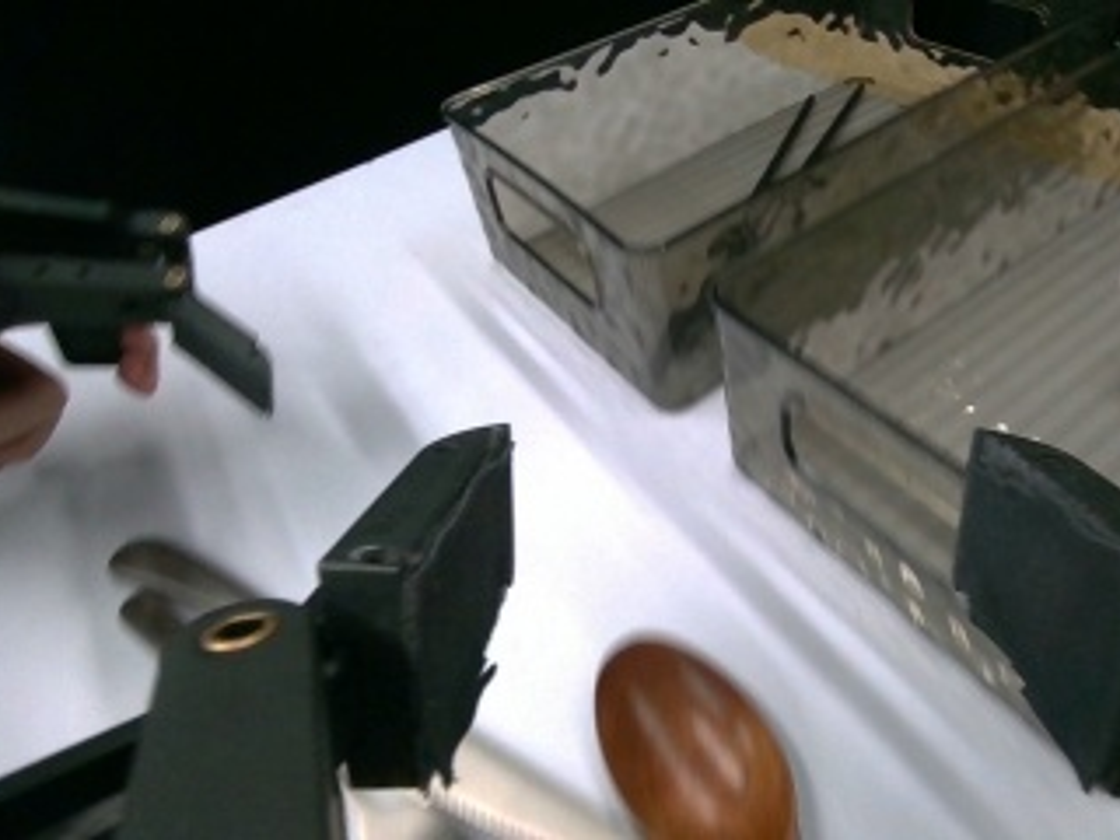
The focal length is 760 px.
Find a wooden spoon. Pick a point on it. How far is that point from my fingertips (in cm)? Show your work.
Where the fingertips would meet: pixel (721, 464), depth ≈ 11.2 cm
Wooden spoon: pixel (694, 757), depth ≈ 18.9 cm
Forward = object depth - fingertip depth = 18.9 - 11.2 = 7.7 cm
Right of the fingertips ≈ 0.0 cm
Down from the fingertips ≈ 7.8 cm
Straight-line distance = √(forward² + right² + down²) = √(7.7² + 0.0² + 7.8²) = 11.0 cm
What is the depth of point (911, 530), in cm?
19.3
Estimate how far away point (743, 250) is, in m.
0.259
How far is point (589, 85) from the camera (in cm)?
36.7
